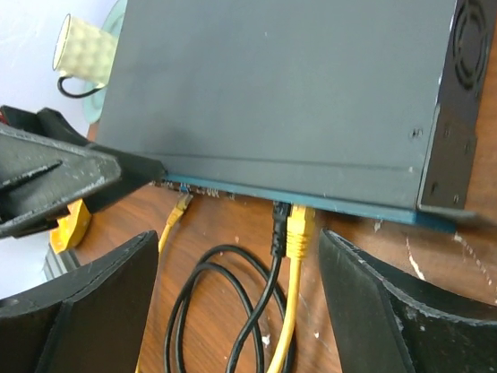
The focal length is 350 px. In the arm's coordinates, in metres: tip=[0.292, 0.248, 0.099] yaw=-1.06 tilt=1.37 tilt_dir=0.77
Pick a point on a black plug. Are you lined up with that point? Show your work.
Black plug: pixel (281, 221)
Spot straight below the gripper: (296, 250)
Offset right in the picture ≈ -0.021 m
Offset up in the picture ≈ 0.021 m
Picture right, in the arm's axes = (cos(yaw), sin(yaw)) = (cos(-1.06), sin(-1.06)) = (0.489, -0.872)
Picture up, in the arm's axes = (-sin(yaw), cos(yaw)) = (0.872, 0.489)
Move = offset right × picture right + offset up × picture up = -0.021 × (0.489, -0.872) + 0.021 × (0.872, 0.489) = (0.008, 0.029) m
Goal = tip + move = (0.292, 0.248) + (0.008, 0.029) = (0.300, 0.277) m
Length of the move = √(0.008² + 0.029²) = 0.030 m
Lined up (within 0.02 m)? 0.030 ≥ 0.02, so no
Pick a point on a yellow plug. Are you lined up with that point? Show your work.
Yellow plug: pixel (302, 226)
Spot straight below the gripper: (296, 250)
Offset right in the picture ≈ -0.006 m
Offset up in the picture ≈ 0.015 m
Picture right, in the arm's axes = (cos(yaw), sin(yaw)) = (cos(-1.06), sin(-1.06)) = (0.489, -0.872)
Picture up, in the arm's axes = (-sin(yaw), cos(yaw)) = (0.872, 0.489)
Move = offset right × picture right + offset up × picture up = -0.006 × (0.489, -0.872) + 0.015 × (0.872, 0.489) = (0.010, 0.013) m
Goal = tip + move = (0.292, 0.248) + (0.010, 0.013) = (0.302, 0.261) m
Length of the move = √(0.010² + 0.013²) = 0.016 m
Lined up (within 0.02 m)? 0.016 < 0.02, so yes
